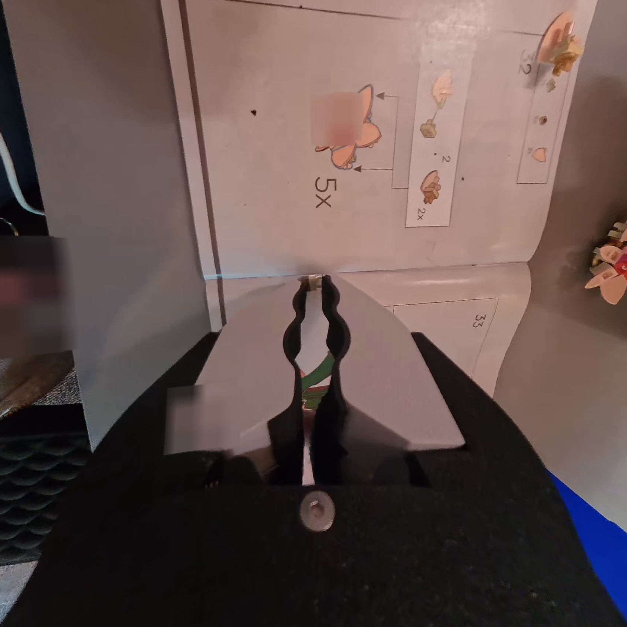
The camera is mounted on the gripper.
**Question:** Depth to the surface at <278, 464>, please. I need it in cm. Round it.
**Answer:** 16 cm

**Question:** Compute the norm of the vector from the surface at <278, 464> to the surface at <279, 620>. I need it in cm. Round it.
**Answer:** 13 cm

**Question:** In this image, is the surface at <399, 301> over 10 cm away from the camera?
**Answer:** Yes

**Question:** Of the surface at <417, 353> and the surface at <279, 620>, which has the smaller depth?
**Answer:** The surface at <279, 620>

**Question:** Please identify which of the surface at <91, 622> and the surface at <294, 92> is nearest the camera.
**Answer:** The surface at <91, 622>

